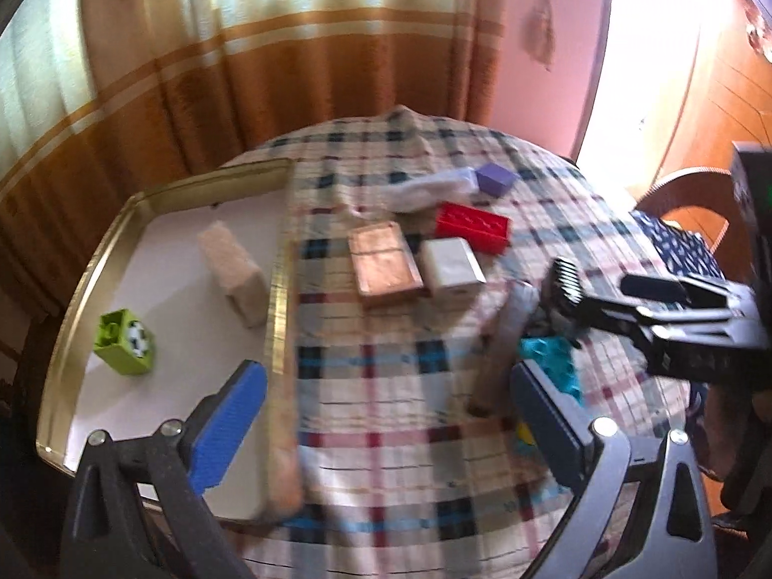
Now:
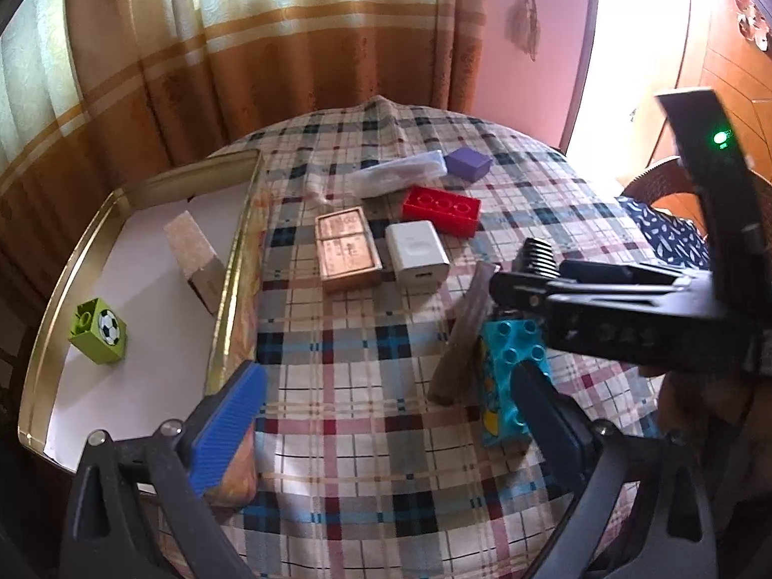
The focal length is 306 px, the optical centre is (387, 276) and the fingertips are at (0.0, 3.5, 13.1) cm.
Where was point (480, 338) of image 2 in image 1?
[516, 354]
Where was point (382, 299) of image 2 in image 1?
[419, 315]
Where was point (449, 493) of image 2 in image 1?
[486, 498]
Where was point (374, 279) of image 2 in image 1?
[413, 295]
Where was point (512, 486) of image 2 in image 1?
[542, 490]
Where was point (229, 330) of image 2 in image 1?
[280, 348]
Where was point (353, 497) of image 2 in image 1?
[398, 505]
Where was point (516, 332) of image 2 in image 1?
[551, 350]
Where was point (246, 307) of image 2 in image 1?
[290, 322]
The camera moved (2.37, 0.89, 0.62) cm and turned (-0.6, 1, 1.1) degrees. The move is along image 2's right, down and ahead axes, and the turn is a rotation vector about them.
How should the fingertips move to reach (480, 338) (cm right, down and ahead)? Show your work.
Same point in image 1: (516, 354)
Lens distortion: too large to triangulate
Depth by eye ≈ 16.6 cm
Right of the camera ≈ 5.3 cm
Down from the camera ≈ 3.5 cm
Offset = (right, down, depth) - fingertips = (5.3, 3.5, 16.6) - (0.0, 3.5, 13.1) = (5.3, 0.0, 3.5) cm
Between the fingers? no
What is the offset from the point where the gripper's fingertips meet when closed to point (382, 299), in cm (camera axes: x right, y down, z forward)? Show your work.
Same point in image 1: (419, 315)
Lens distortion: small
With the camera's turn undone = (419, 315) rotated by (0.6, -1, -1.1) degrees = (414, 311)
Shift in x = 414 - 382 = 32 px
Pixels from centre = 414 - 387 = 27 px
Depth = (focal length * move right - pixels from centre * move ahead) / shift = (306 * 2.37 - 27 * 0.62) / 32 = (725.22 - 16.74) / 32 = 708.48 / 32 = 22.1 cm
Right of the camera = (x - centre x) * depth / focal length = (382 - 387) * 22.1 / 306 = -0.4 cm
Down from the camera = (y - centre y) * depth / focal length = (299 - 276) * 22.1 / 306 = 1.7 cm
Offset = (right, down, depth) - fingertips = (-0.4, 1.7, 22.1) - (0.0, 3.5, 13.1) = (-0.4, -1.8, 9.0) cm
Between the fingers? no
